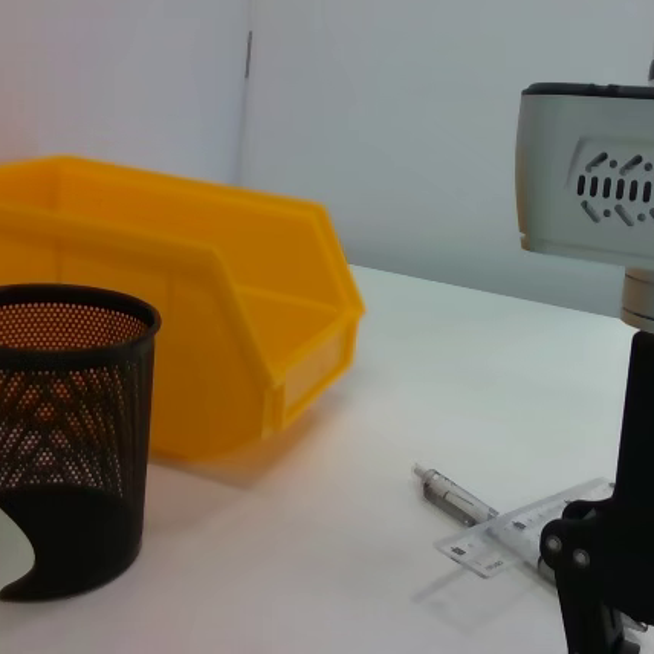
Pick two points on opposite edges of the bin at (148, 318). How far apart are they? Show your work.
True size: about 13.0 cm
Edges: (48, 284), (48, 599)
Size in the image = 599 - 284 = 315 px
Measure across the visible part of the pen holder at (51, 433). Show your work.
True size: about 13.0 cm
Edges: (48, 284), (48, 599)
Size in the image = 599 - 284 = 315 px
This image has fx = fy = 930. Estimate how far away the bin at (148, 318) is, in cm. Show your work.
Distance = focal length * true size / size in the image = 930 * 13.0 / 315 = 38.4 cm
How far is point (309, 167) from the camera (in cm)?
94.1
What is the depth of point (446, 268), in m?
0.937
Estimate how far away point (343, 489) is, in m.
0.477
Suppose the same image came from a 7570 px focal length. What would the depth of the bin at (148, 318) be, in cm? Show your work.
Distance = focal length * true size / size in the image = 7570 * 13.0 / 315 = 312.4 cm
